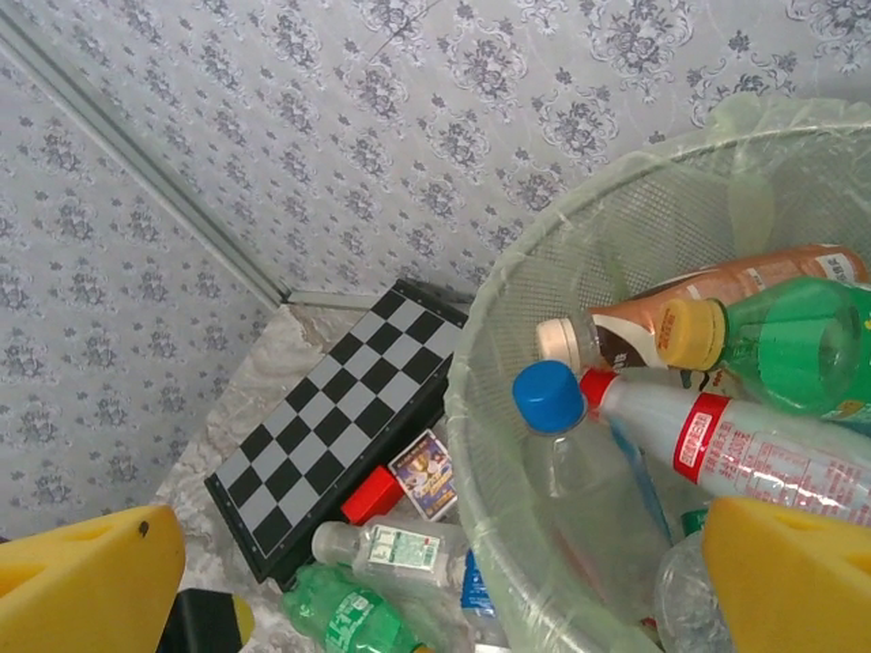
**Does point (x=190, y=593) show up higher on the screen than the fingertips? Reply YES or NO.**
NO.

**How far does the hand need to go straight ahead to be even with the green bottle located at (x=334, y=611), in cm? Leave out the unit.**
23.7

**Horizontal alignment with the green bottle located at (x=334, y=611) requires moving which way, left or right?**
left

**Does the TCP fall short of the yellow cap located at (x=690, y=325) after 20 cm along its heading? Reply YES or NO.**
NO.

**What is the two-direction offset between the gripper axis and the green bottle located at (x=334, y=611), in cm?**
left by 8.9, then down by 34.2

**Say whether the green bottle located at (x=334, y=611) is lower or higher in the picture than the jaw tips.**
Lower.

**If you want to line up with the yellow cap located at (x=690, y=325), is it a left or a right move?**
right

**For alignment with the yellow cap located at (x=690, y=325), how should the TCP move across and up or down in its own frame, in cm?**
right by 10.4, then down by 2.1

